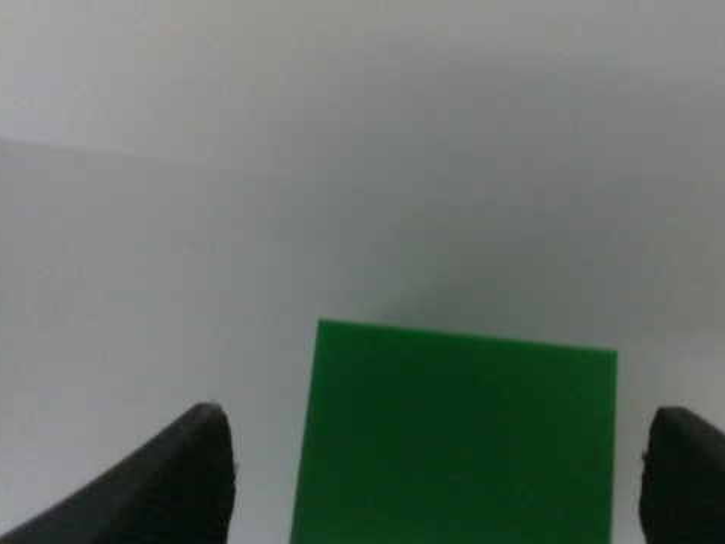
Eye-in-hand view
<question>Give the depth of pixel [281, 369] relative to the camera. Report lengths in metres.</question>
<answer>0.16</answer>
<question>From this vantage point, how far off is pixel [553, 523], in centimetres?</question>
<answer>12</answer>
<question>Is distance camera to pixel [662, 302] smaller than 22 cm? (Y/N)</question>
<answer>Y</answer>
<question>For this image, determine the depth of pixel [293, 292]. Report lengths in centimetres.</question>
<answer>17</answer>
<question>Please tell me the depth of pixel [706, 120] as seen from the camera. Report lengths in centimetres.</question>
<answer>17</answer>
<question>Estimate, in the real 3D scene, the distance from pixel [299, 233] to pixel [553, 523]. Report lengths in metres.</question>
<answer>0.09</answer>
